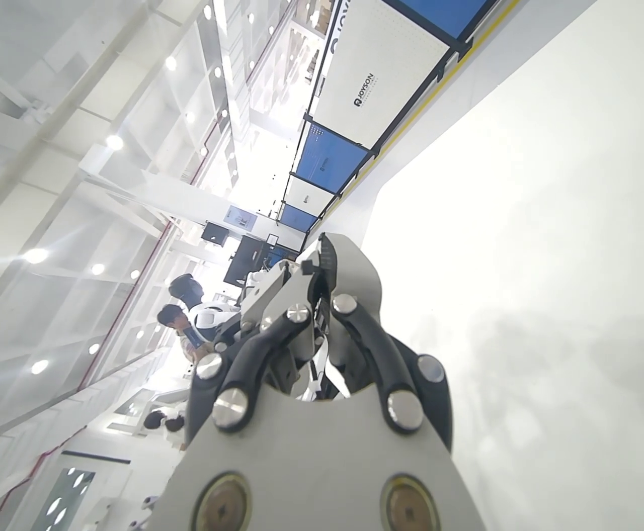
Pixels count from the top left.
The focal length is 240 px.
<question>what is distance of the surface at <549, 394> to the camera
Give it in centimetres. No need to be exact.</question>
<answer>18cm</answer>
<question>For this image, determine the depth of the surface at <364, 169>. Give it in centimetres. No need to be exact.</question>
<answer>310cm</answer>
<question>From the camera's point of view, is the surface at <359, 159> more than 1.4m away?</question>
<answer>yes</answer>
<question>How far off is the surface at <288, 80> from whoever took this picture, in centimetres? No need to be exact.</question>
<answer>539cm</answer>
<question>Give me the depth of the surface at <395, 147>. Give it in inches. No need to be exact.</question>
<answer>91in</answer>
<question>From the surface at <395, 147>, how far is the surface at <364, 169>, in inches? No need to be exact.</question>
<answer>32in</answer>
